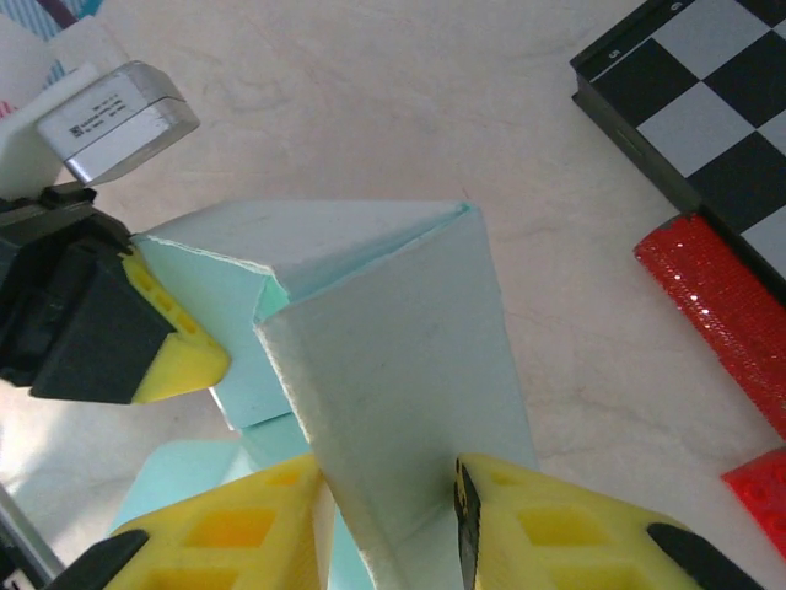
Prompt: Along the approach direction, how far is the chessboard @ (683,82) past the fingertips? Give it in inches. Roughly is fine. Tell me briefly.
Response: Along the gripper's pointing direction, the chessboard @ (683,82) lies ahead of the fingertips by 9 inches.

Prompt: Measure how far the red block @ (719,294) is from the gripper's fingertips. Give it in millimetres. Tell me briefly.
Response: Measured at the fingertips, my distance to the red block @ (719,294) is 231 millimetres.

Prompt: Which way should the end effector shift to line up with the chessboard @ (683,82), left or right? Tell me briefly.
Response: In the photo, the chessboard @ (683,82) is found to the right of the gripper.

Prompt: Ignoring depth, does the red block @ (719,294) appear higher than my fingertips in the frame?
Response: Yes.

